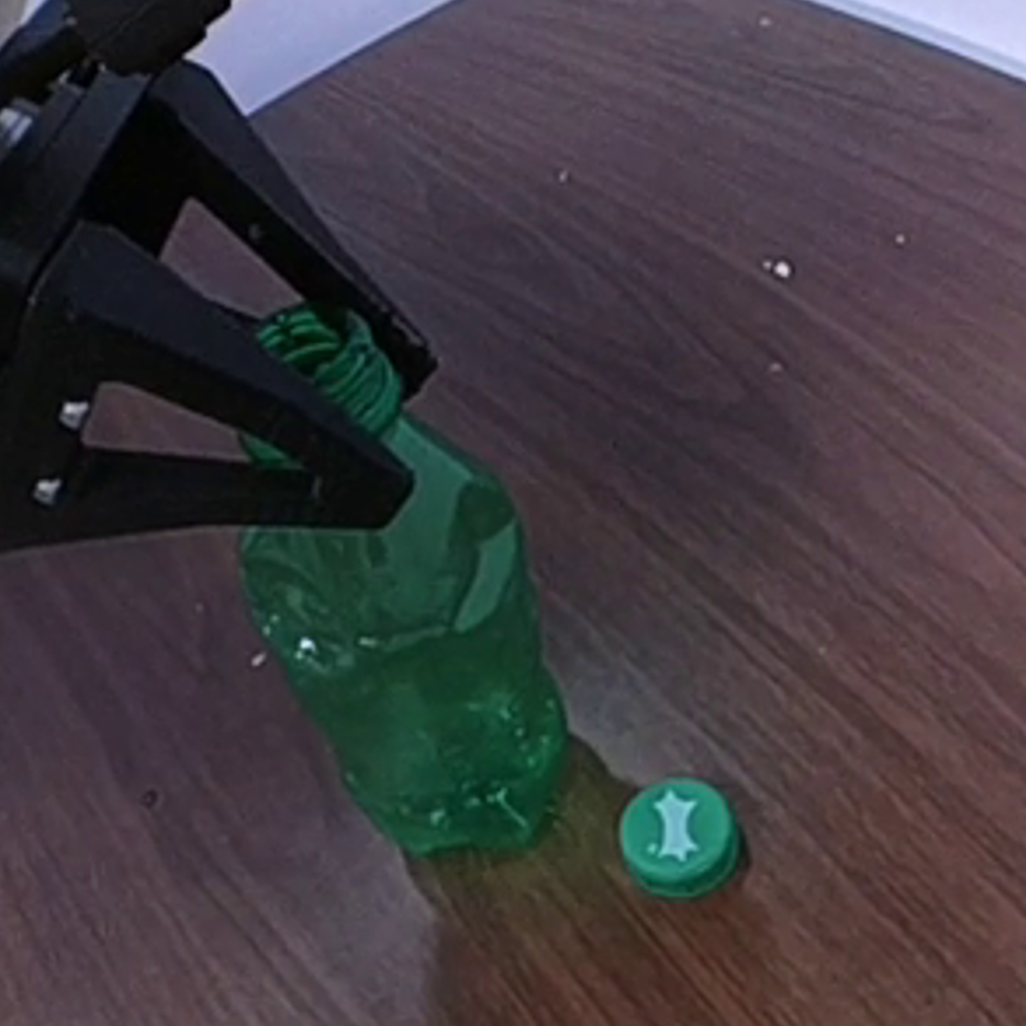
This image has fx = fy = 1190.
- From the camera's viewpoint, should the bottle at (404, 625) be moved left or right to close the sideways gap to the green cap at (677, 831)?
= right
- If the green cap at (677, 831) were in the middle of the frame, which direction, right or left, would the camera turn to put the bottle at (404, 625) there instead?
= left
